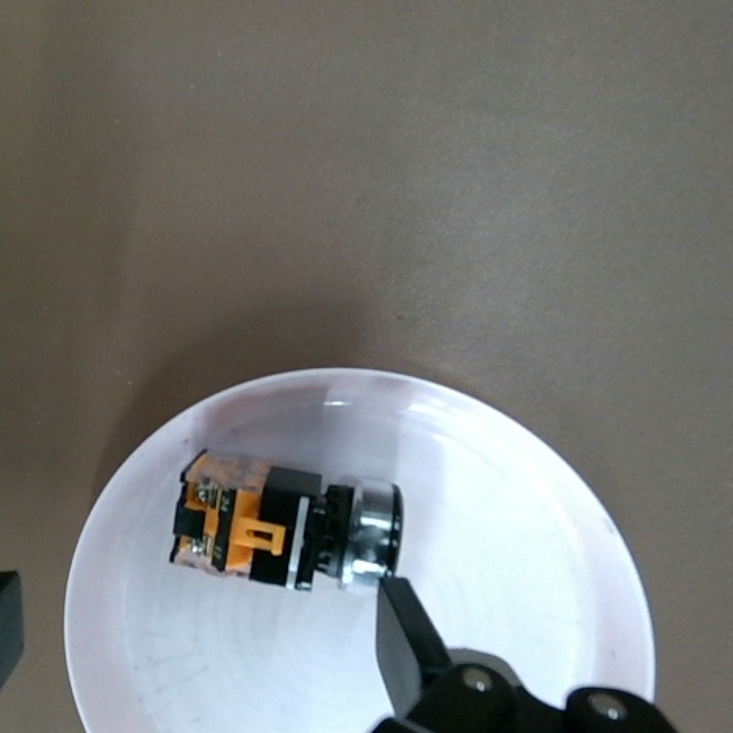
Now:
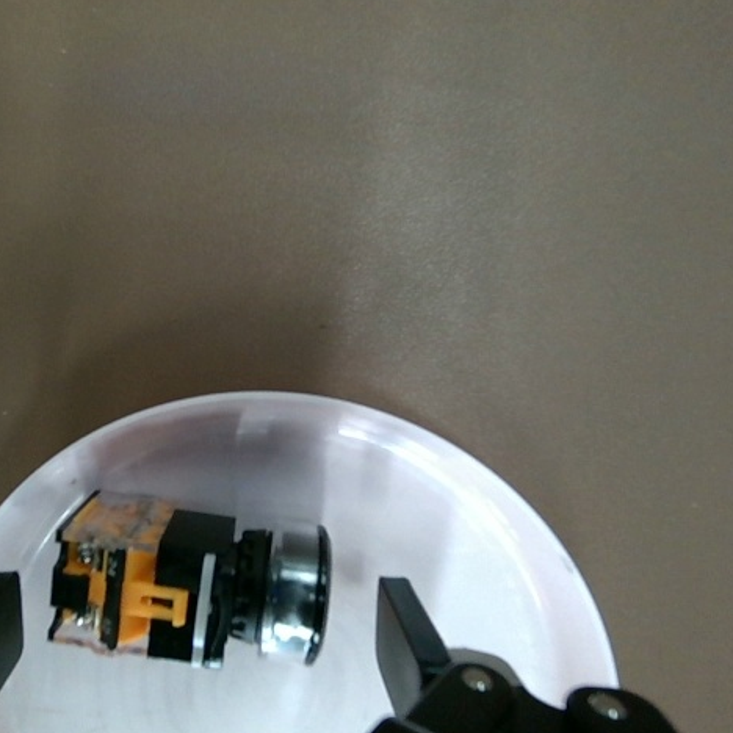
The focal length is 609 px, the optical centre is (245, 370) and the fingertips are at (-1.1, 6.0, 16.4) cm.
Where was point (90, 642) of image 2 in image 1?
[203, 565]
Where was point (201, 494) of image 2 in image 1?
[292, 454]
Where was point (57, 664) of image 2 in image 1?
[164, 594]
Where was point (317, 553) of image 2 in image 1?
[391, 505]
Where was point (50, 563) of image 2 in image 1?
[173, 499]
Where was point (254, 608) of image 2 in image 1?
[338, 545]
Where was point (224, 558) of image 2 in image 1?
[316, 501]
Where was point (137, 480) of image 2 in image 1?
[239, 441]
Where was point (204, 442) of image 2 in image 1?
[297, 411]
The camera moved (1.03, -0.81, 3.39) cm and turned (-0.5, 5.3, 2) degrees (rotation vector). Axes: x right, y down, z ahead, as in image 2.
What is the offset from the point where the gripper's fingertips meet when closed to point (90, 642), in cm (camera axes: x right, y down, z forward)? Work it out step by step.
Same point in image 1: (203, 565)
Lens distortion: small
Corrected for the turn = (203, 565) rotated by (0.5, -5.3, -2) degrees = (153, 563)
Disparity in y = 563 − 642 = -79 px
Pixels from centre = 563 − 370 = 193 px
Depth = (focal length × move down − pixels from centre × move ahead) / disparity = (609 × (-0.81) − 193 × 3.39) / (-79) = (-493.29 − 654.27) / (-79) = -1147.56 / (-79) = 14.5 cm
Right of the camera = (x − centre x) × depth / focal length = (90 − 245) × 14.5 / 609 = -3.7 cm
Down from the camera = (y − centre y) × depth / focal length = (642 − 370) × 14.5 / 609 = 6.5 cm
From the fingertips = (right, down, depth) − fingertips = (-3.7, 6.5, 14.5) − (-1.1, 6.0, 16.4) = (-2.6, 0.5, -1.9) cm
Between the fingers? maybe
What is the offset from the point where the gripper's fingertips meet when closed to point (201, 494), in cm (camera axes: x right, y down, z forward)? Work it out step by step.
Same point in image 1: (292, 454)
Lens distortion: small
Corrected for the turn = (292, 454) rotated by (0.5, -5.3, -2) degrees = (238, 448)
Disparity in y = 448 − 494 = -46 px
Pixels from centre = 448 − 370 = 78 px
Depth = (focal length × move down − pixels from centre × move ahead) / disparity = (609 × (-0.81) − 78 × 3.39) / (-46) = (-493.29 − 264.42) / (-46) = -757.71 / (-46) = 16.5 cm
Right of the camera = (x − centre x) × depth / focal length = (201 − 245) × 16.5 / 609 = -1.2 cm
Down from the camera = (y − centre y) × depth / focal length = (494 − 370) × 16.5 / 609 = 3.4 cm
From the fingertips = (right, down, depth) − fingertips = (-1.2, 3.4, 16.5) − (-1.1, 6.0, 16.4) = (-0.1, -2.6, 0.1) cm
Between the fingers? no
